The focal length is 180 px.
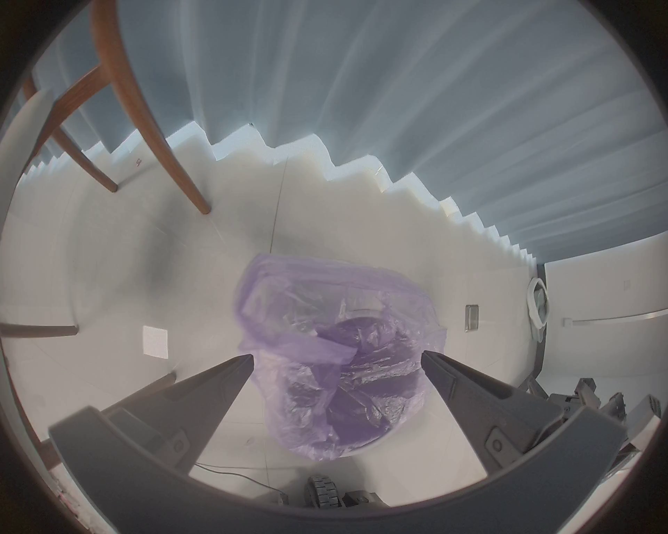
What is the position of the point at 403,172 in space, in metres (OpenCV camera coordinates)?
(0.225, -0.309, 0.522)

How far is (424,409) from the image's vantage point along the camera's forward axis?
0.523m

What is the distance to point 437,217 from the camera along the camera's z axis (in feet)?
2.179

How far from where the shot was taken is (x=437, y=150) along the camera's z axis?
15.34 inches

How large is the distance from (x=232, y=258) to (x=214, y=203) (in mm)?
156

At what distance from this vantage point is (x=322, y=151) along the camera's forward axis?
0.523 m

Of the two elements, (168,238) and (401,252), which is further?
(401,252)

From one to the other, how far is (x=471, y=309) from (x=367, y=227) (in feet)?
2.006

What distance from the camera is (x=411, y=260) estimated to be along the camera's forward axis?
1.902 feet

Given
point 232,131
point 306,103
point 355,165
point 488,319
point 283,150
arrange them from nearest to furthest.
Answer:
point 306,103 → point 232,131 → point 283,150 → point 355,165 → point 488,319

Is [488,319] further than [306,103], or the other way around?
[488,319]

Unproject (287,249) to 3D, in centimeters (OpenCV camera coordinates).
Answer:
(-11.6, -4.5, 44.5)

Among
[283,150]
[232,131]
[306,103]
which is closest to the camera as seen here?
[306,103]

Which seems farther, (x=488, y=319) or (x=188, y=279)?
(x=488, y=319)

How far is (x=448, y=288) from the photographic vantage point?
0.630 m

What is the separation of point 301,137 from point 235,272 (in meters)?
0.423

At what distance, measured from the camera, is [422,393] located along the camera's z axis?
0.234 m

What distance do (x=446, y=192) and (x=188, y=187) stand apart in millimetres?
789

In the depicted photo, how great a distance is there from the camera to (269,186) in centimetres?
44.9

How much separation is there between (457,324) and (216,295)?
32.69 inches

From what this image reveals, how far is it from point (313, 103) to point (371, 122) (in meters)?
0.152

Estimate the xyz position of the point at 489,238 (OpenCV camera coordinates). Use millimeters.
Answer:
(887, -168, 823)

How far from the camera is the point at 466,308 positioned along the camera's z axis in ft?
2.155
